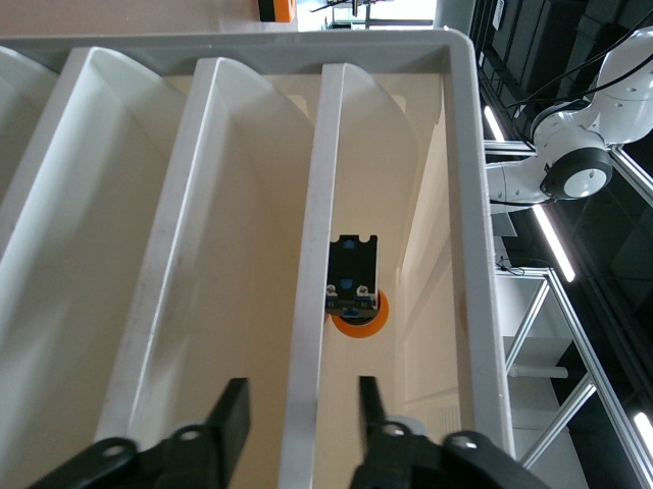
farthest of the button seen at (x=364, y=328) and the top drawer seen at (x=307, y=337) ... The button
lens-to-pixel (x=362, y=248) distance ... 211 mm
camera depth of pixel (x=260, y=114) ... 227 mm
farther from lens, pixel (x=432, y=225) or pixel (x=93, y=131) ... Pixel (x=432, y=225)
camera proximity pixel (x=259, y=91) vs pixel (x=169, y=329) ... Pixel (x=169, y=329)
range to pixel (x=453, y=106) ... 185 mm
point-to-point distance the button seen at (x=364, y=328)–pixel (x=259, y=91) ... 156 mm
